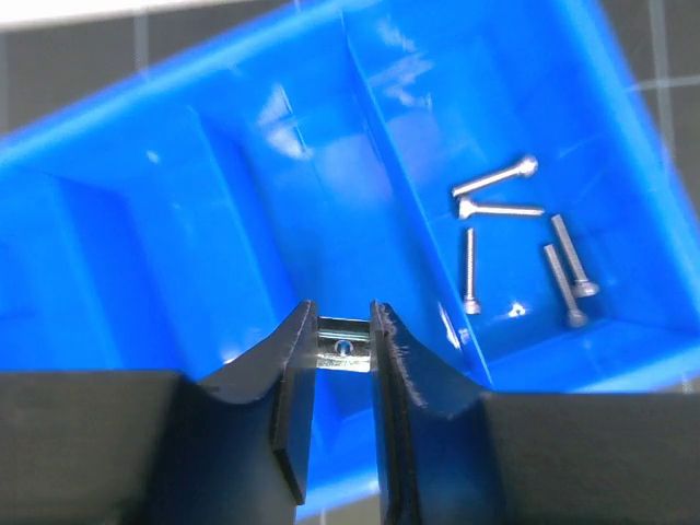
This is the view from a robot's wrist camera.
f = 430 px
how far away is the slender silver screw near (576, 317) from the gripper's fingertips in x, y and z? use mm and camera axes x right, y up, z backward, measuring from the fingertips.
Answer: (125, -12, -81)
